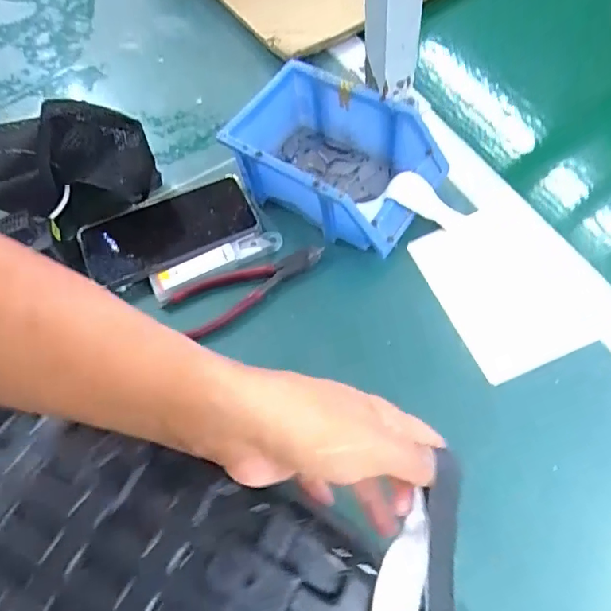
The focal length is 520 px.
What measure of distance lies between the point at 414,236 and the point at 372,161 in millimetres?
105

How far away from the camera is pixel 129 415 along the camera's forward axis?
0.242m

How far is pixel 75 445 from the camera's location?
1.105 feet

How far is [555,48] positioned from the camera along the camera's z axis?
2.801ft

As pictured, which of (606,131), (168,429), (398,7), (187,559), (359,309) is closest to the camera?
(168,429)

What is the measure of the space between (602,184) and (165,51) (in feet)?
2.596

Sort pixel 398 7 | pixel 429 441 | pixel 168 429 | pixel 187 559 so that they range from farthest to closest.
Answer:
pixel 398 7 → pixel 187 559 → pixel 429 441 → pixel 168 429

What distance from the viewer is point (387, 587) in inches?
9.69

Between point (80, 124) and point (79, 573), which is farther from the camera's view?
point (80, 124)

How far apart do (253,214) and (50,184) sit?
7.58 inches

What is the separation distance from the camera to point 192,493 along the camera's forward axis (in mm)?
315

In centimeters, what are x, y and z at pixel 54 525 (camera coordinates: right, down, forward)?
(-15.4, 13.5, 31.9)

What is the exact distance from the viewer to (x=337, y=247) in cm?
49.1

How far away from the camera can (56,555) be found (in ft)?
1.019

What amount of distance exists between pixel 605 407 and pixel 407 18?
1.331ft

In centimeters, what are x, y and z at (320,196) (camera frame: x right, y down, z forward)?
(1.2, -9.2, 43.8)

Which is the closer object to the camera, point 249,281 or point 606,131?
point 249,281

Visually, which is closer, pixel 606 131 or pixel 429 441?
pixel 429 441

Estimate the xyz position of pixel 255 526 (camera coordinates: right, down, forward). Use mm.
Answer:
(-29, 129, 303)

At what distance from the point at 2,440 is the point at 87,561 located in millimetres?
99

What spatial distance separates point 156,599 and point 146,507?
5.0 cm

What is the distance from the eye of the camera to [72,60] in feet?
2.341

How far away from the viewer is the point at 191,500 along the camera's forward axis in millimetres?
314
